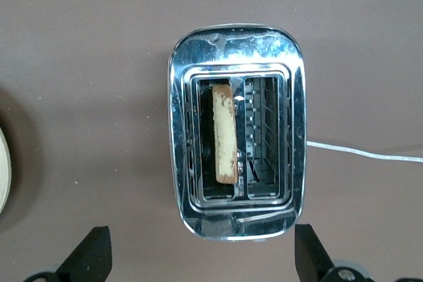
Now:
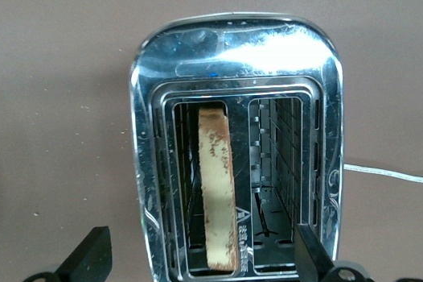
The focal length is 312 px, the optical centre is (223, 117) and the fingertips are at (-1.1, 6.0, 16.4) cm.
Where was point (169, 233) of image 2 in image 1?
[190, 169]
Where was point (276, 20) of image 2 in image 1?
[261, 28]
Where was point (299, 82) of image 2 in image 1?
[276, 67]
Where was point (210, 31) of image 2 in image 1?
[221, 35]
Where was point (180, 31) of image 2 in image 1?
[202, 34]
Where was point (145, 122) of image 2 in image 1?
[178, 91]
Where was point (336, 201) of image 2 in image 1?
[302, 147]
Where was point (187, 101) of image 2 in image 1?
[206, 78]
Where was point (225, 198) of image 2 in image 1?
[230, 131]
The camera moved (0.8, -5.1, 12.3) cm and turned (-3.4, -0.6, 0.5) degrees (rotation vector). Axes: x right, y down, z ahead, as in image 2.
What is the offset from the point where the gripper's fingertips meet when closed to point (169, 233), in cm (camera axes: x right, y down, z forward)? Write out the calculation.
Match in image 1: (190, 169)
Lens distortion: small
With the camera's turn undone = (190, 169) rotated by (3.4, 0.6, -0.5) degrees = (194, 150)
Disparity in y = 150 - 233 = -83 px
Pixels from centre = 150 - 117 = 33 px
Depth = (focal length * move down - pixels from centre * move ahead) / disparity = (312 * (-5.1) - 33 * 12.3) / (-83) = (-1591.2 - 405.9) / (-83) = -1997.1 / (-83) = 24.1 cm
Right of the camera = (x - centre x) * depth / focal length = (169 - 223) * 24.1 / 312 = -4.2 cm
Down from the camera = (y - centre y) * depth / focal length = (233 - 117) * 24.1 / 312 = 9.0 cm
Offset = (right, down, depth) - fingertips = (-4.2, 9.0, 24.1) - (-1.1, 6.0, 16.4) = (-3.1, 3.0, 7.7) cm
Between the fingers? no
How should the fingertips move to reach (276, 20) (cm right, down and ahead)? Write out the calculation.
Match in image 1: (261, 28)
Lens distortion: small, but the point shifts too little to triangulate reliably
Depth ~ 20.4 cm
Right of the camera = (x - centre x) * depth / focal length = (276 - 223) * 20.4 / 312 = 3.5 cm
Down from the camera = (y - centre y) * depth / focal length = (20 - 117) * 20.4 / 312 = -6.3 cm
Offset = (right, down, depth) - fingertips = (3.5, -6.3, 20.4) - (-1.1, 6.0, 16.4) = (4.6, -12.3, 4.0) cm
Between the fingers? no
